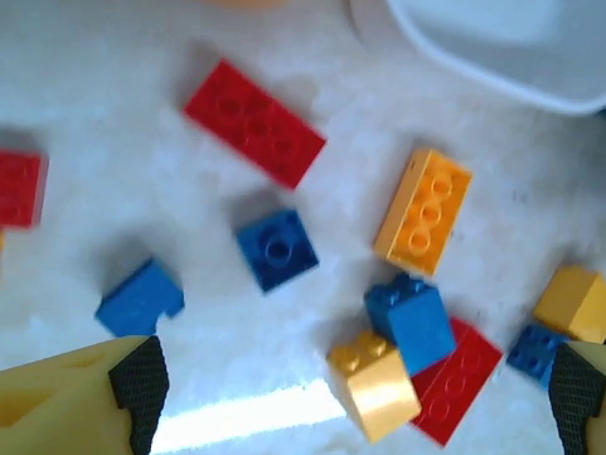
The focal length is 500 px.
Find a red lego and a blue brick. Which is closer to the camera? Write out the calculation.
Red lego: at (229, 106), depth ≈ 23.3 cm
Blue brick: at (131, 310), depth ≈ 20.7 cm
Compare the depths: 20.7 < 23.3
Closer to the camera: blue brick
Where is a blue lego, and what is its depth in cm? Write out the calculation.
Position in the image: (408, 316)
Endpoints: (382, 336), (443, 306)
Size in the image = √((443 - 382)² + (336 - 306)²) = 68 px
Physical size ≈ 3.6 cm
Depth = focal length · physical size / size in the image = 500 · 3.6 / 68 = 26.5 cm
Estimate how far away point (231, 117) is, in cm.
23.1
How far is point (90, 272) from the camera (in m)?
0.23
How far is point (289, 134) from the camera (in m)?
0.24
